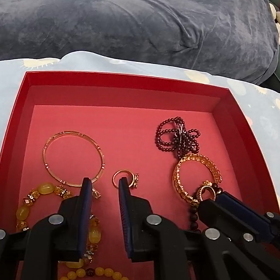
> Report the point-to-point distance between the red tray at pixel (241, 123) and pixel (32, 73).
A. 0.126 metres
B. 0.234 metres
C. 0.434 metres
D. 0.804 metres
B
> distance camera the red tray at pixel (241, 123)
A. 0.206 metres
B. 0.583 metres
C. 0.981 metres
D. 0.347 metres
A
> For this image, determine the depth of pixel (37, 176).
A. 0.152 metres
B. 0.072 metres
A
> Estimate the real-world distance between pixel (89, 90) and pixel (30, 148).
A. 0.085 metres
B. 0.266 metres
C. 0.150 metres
A
